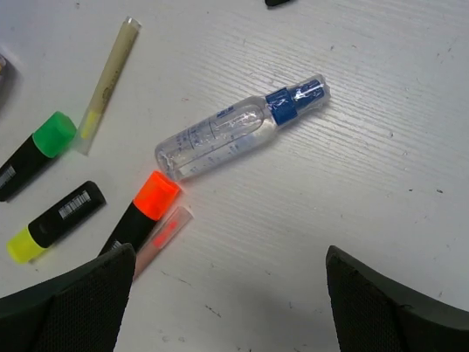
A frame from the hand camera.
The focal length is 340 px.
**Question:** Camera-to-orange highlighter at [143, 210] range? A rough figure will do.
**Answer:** 275 mm

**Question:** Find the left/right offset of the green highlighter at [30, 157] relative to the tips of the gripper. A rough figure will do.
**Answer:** left: 182 mm

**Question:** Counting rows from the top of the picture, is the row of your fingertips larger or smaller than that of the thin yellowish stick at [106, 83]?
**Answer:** larger

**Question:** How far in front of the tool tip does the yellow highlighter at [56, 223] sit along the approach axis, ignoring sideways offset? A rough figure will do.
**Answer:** 100 mm

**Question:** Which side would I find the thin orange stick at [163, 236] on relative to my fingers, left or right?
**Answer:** left

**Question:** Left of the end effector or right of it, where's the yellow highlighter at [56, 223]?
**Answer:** left

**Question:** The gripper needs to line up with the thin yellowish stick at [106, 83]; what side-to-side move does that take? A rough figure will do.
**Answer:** left: 109 mm

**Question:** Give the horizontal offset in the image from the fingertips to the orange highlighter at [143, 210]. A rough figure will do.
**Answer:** left: 75 mm

